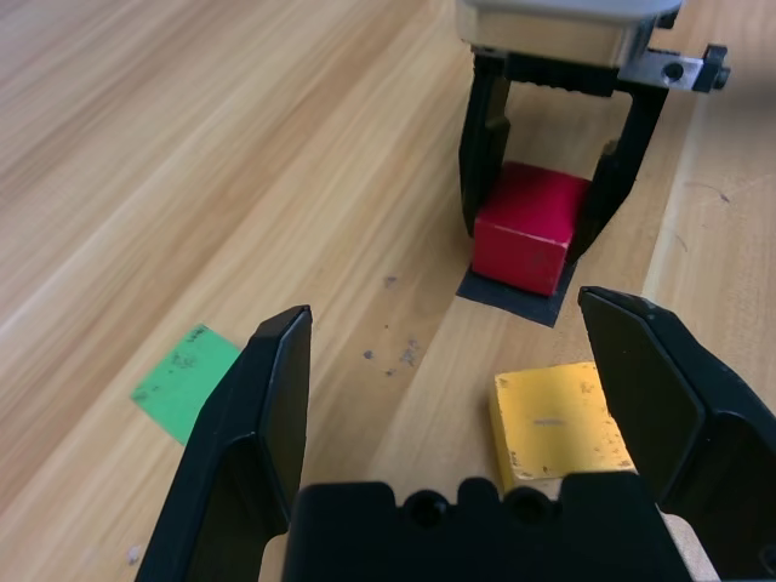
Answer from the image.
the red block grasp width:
4 cm
